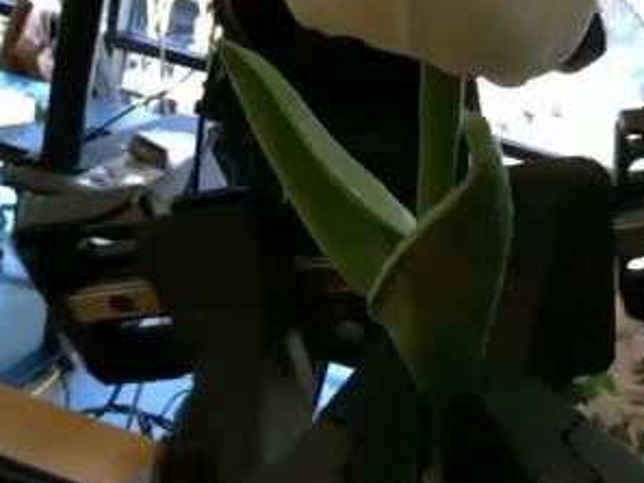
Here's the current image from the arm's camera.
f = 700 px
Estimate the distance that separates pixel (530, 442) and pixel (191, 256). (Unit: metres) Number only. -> 0.114
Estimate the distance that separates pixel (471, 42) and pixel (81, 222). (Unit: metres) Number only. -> 0.123
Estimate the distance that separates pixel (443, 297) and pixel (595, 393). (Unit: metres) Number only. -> 0.265
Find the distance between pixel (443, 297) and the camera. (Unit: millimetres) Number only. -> 93
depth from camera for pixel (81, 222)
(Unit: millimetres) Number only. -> 180
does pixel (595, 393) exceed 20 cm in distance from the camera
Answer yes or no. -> Yes.
